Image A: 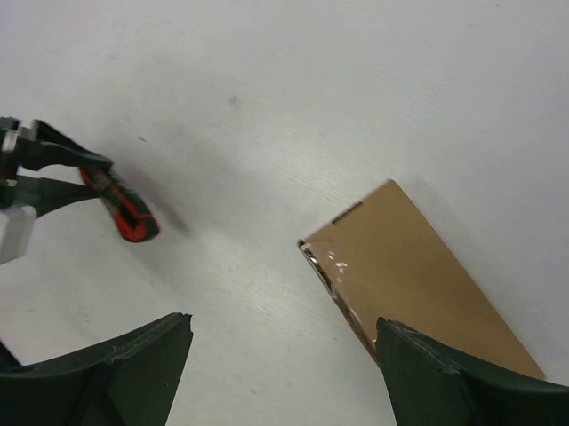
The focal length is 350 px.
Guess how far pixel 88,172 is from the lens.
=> 14.3 inches
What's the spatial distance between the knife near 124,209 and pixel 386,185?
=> 9.6 inches
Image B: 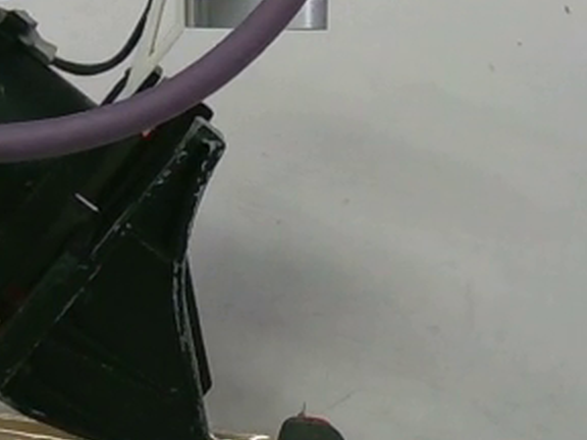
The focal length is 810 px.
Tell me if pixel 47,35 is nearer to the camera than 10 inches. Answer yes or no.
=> no
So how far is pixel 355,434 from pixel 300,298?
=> 2.9 inches
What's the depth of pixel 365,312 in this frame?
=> 15.5 inches
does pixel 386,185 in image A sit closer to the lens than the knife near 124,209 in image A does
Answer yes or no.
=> yes
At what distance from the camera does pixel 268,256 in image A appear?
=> 14.1 inches
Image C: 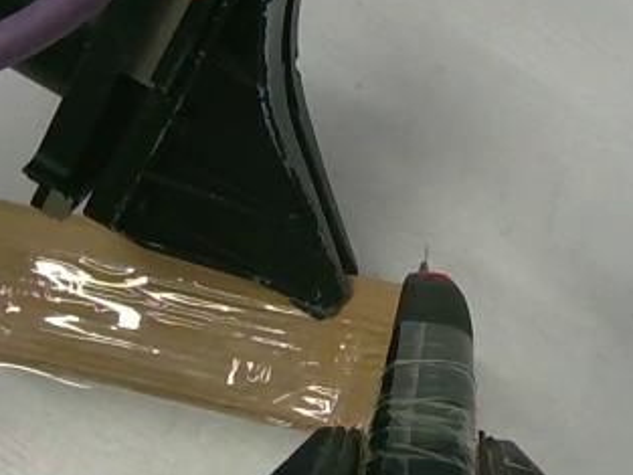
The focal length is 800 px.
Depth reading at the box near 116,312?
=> 10.6 inches
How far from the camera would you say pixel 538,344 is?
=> 13.1 inches
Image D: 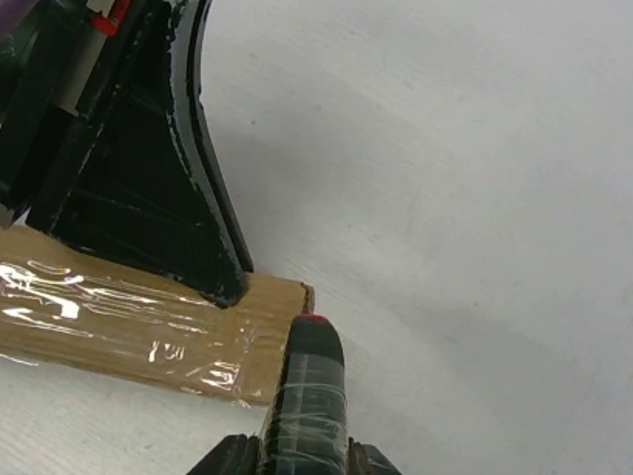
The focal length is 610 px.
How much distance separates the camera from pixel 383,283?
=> 13.1 inches
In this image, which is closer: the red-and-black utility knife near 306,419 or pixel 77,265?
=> the red-and-black utility knife near 306,419
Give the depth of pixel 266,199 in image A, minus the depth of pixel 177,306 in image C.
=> 3.8 inches
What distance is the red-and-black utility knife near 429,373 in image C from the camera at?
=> 5.3 inches
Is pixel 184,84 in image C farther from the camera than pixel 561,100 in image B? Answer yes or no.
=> no
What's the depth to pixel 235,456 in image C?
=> 13.5 inches
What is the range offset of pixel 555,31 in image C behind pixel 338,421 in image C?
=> 4.4 inches
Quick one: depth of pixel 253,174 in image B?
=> 17.1 inches
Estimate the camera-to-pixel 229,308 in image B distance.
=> 15.4 inches
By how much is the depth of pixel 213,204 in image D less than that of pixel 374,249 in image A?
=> 2.4 inches
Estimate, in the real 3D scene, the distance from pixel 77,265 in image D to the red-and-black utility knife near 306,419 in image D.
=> 5.8 inches
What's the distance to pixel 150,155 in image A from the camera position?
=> 16.0 inches
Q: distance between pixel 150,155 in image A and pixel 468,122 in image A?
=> 13.1 inches
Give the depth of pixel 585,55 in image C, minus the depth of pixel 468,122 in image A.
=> 2.0 inches
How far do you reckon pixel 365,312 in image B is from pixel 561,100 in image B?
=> 7.1 inches
